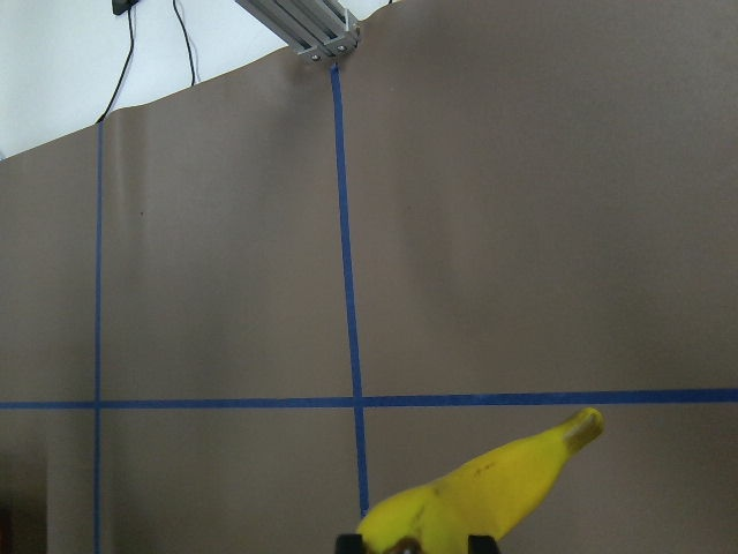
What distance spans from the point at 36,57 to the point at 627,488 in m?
1.247

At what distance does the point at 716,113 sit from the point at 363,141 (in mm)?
310

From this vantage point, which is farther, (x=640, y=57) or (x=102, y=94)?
(x=102, y=94)

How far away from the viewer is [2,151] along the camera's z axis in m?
1.088

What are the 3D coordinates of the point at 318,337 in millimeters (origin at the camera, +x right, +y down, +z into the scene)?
(-53, 65, 556)

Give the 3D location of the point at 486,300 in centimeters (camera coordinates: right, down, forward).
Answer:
(10.5, 2.3, 47.7)

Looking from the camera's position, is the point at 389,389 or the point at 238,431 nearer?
the point at 389,389

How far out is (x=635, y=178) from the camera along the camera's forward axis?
0.429 meters

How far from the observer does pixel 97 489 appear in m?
0.696

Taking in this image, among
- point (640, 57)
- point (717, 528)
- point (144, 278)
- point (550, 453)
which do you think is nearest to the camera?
point (550, 453)

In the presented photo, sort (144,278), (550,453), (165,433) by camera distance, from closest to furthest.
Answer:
(550,453)
(165,433)
(144,278)

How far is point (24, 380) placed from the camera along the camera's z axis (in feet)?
2.608

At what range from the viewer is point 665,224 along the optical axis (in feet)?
1.363

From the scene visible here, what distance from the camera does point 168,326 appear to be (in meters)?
0.662

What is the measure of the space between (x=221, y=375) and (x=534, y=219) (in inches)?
15.14

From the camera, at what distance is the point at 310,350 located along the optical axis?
0.560 meters

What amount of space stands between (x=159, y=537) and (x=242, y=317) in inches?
11.32

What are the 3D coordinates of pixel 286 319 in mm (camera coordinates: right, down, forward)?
(-90, 48, 578)

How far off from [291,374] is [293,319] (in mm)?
59

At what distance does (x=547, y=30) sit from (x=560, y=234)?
0.609 feet

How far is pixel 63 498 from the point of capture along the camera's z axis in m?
0.727

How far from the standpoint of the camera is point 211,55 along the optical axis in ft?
2.710

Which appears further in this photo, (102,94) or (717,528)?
(102,94)
